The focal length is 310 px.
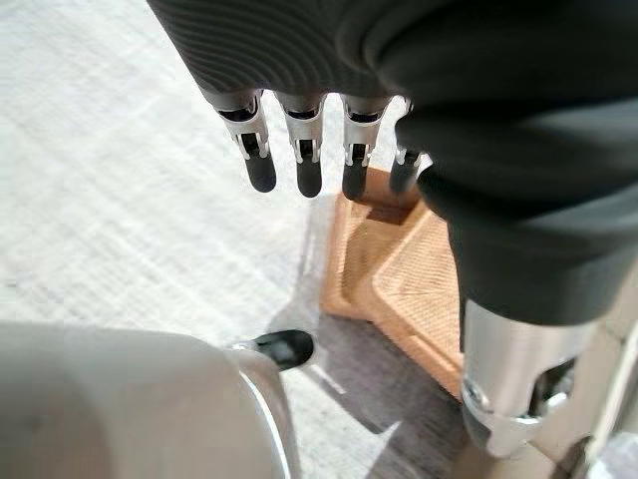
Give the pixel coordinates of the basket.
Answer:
(399, 270)

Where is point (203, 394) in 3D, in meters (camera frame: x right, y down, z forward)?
(-0.026, 0.030, 0.066)

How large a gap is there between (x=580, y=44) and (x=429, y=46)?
0.02 meters

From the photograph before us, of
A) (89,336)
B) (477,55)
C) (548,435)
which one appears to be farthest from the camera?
(548,435)

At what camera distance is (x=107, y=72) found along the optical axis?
659 millimetres

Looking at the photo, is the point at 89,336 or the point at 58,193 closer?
the point at 89,336

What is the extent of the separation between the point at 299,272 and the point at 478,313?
22.17 inches

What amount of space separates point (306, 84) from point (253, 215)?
22.43 inches

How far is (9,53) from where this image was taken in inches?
24.67

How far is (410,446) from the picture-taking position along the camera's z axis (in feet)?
1.83

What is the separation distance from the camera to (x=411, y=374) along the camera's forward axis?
59.8cm

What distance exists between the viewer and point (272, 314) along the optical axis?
583 mm

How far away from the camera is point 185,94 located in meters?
0.68

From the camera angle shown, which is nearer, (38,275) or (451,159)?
(451,159)

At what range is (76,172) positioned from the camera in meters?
0.59

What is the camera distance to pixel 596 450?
1.241 feet

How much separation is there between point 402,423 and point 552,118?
2.063 feet

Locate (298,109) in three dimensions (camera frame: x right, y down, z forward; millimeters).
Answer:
(-10, -60, 128)
